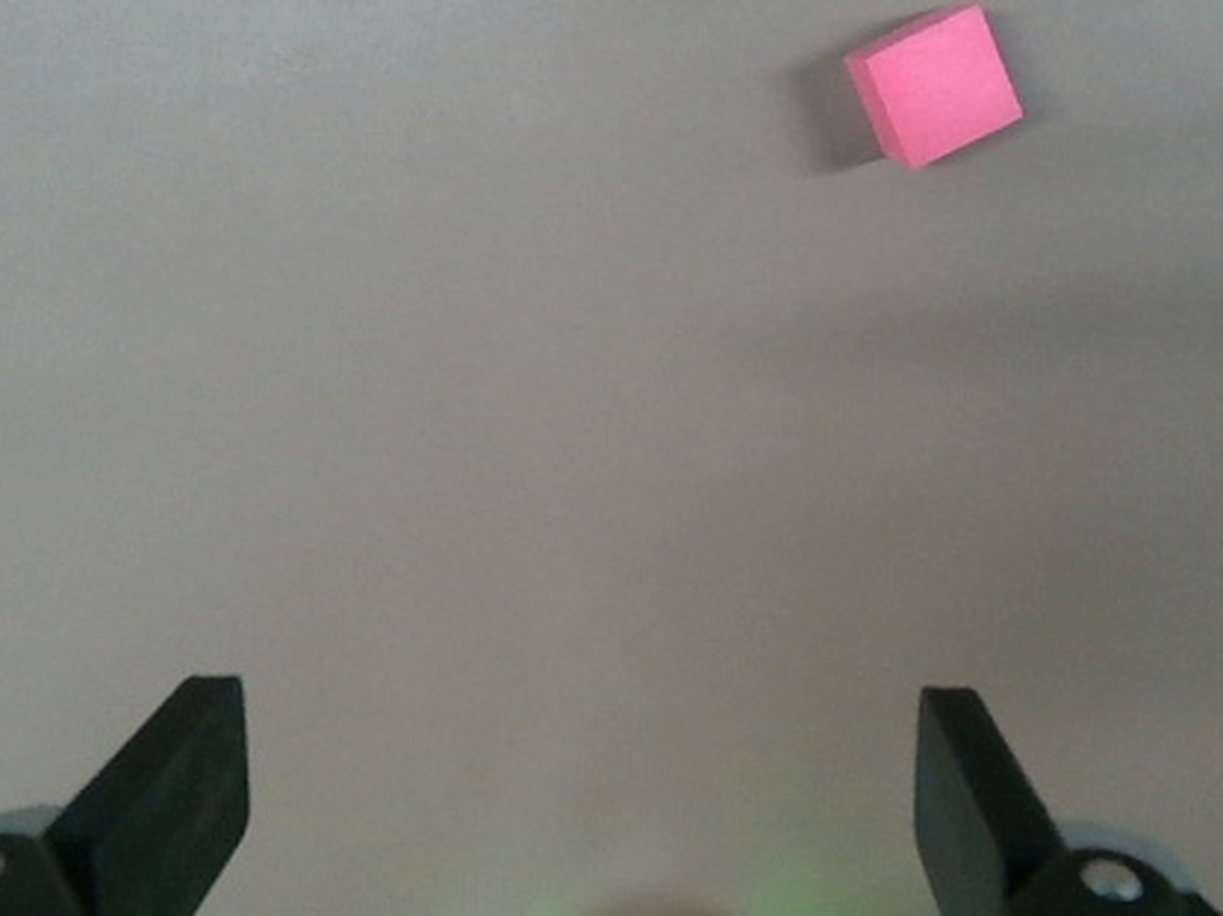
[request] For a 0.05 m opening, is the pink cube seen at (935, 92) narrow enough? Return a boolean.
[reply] false
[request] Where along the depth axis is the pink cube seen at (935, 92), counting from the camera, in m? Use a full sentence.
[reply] Along the camera's viewing axis, the pink cube seen at (935, 92) is 0.544 m out.
